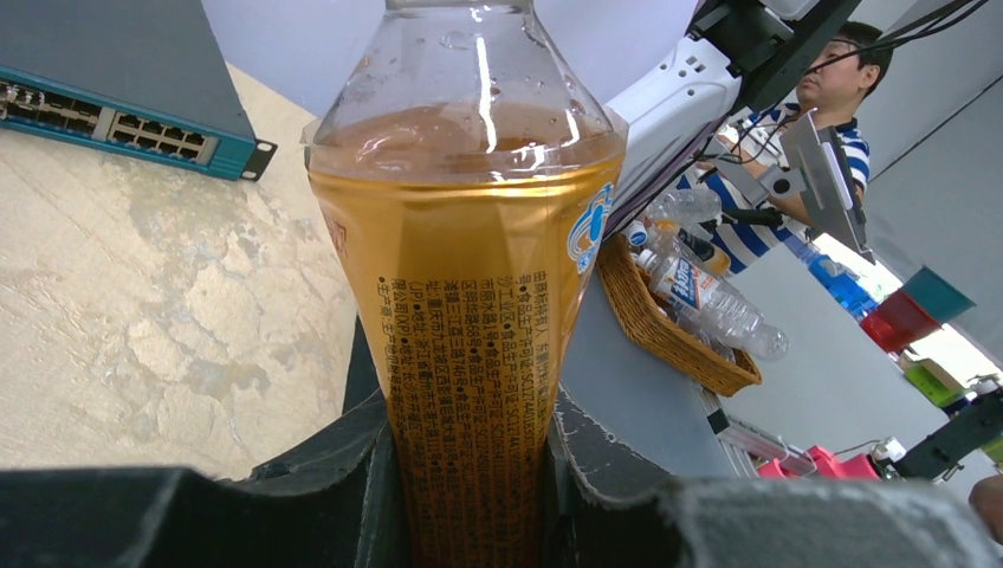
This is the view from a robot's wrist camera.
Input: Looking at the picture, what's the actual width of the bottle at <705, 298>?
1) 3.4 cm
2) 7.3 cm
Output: 2) 7.3 cm
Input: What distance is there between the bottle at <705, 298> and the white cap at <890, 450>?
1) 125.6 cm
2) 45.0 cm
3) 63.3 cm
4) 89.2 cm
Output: 2) 45.0 cm
